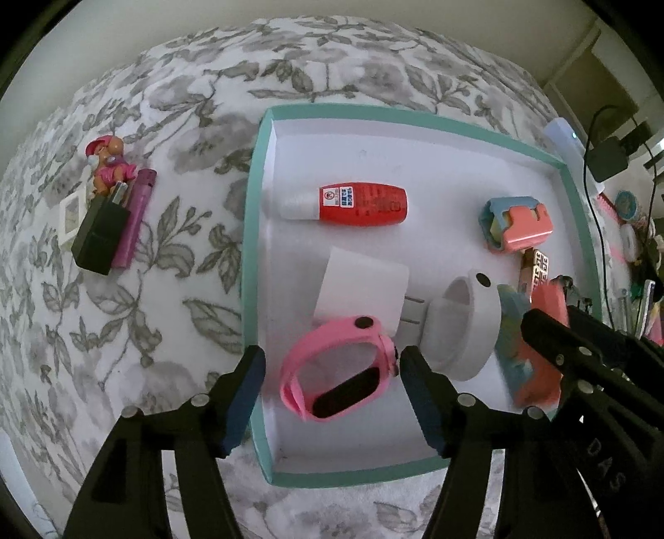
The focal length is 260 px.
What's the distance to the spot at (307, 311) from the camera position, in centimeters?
It's roughly 14.6 centimeters from the lens.
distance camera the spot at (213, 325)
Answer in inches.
Its depth is about 5.7 inches.
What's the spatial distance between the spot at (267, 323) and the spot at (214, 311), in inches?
I get 1.4 inches.
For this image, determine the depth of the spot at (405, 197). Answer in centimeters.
13.9 centimeters or so.
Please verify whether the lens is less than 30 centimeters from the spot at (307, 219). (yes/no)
Yes
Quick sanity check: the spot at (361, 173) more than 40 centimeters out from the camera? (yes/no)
No
